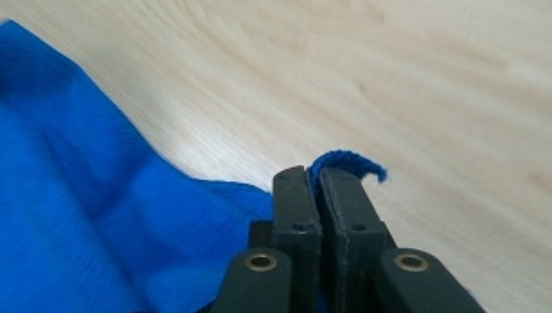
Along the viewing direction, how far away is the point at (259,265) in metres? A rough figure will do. It's 0.07 metres away.
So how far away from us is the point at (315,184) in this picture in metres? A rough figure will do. I'd say 0.11 metres.
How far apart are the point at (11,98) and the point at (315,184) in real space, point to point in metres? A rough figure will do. Looks like 0.18 metres.
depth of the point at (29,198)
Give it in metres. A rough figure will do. Approximately 0.18 metres.
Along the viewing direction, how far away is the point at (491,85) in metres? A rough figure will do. Around 0.20 metres.
